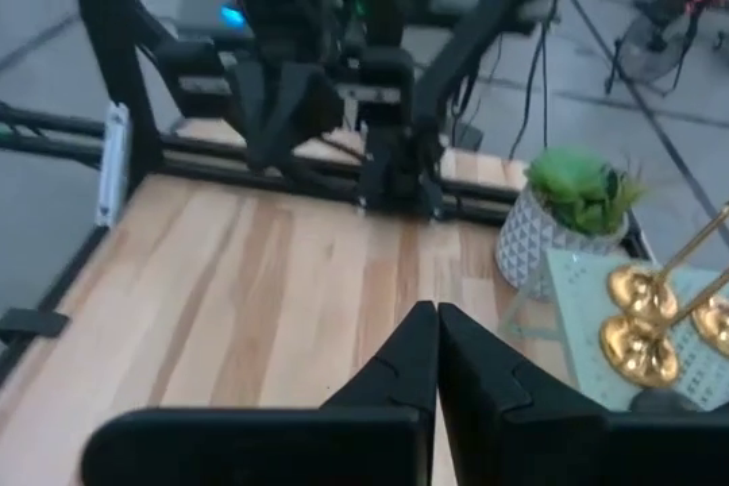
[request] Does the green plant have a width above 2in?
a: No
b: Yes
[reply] b: Yes
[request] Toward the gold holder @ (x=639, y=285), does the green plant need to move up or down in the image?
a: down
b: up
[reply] a: down
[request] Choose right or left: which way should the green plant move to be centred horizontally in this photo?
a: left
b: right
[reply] a: left
